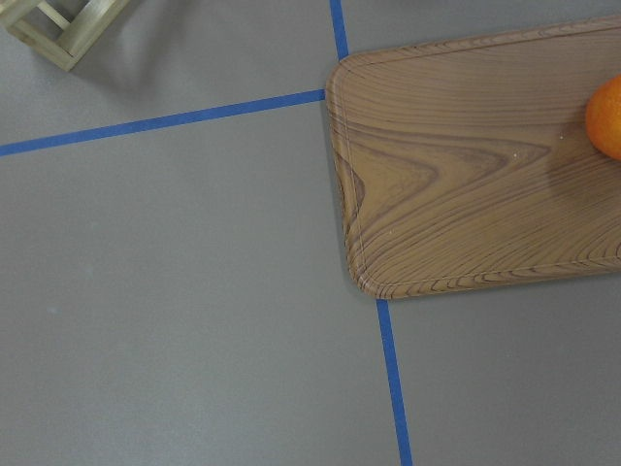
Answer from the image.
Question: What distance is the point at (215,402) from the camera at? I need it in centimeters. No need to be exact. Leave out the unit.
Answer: 42

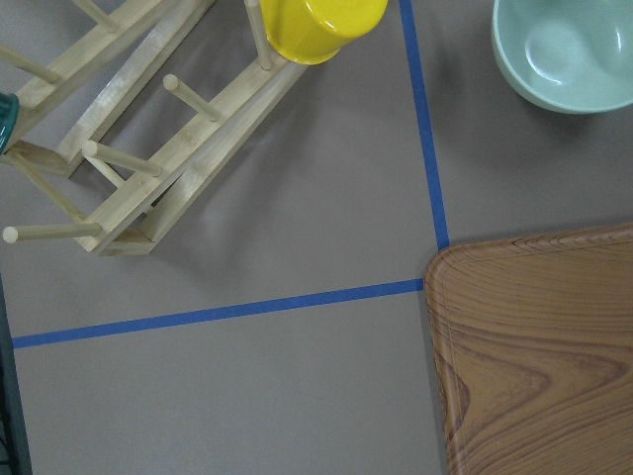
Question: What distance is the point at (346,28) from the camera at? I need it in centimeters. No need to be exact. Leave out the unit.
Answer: 30

